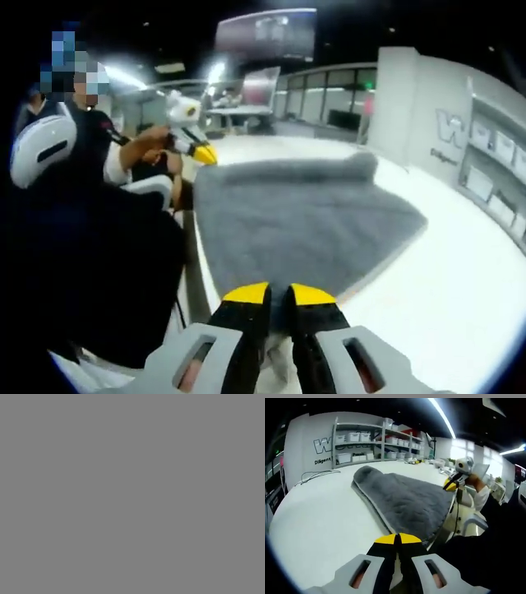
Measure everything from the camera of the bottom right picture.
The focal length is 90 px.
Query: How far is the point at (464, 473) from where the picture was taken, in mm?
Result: 285mm
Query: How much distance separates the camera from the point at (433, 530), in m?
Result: 0.137m
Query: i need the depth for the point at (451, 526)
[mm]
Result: 1073mm
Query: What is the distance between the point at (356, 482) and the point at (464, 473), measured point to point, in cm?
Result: 46.4cm
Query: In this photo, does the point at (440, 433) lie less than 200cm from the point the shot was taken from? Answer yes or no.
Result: no
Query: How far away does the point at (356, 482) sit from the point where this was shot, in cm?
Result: 32.5cm
